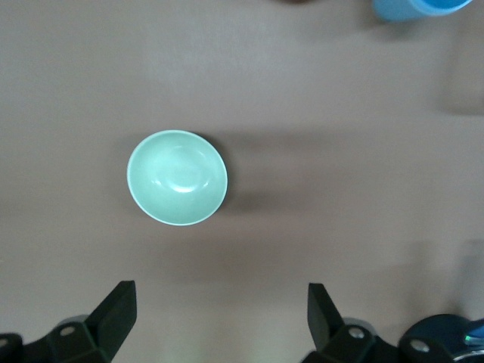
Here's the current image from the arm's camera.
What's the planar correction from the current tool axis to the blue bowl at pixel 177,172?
Left 86 mm and up 44 mm.
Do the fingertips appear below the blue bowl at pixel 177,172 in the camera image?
Yes.
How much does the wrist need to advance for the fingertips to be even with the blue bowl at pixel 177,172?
281 mm.
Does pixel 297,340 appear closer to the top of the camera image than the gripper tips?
No.
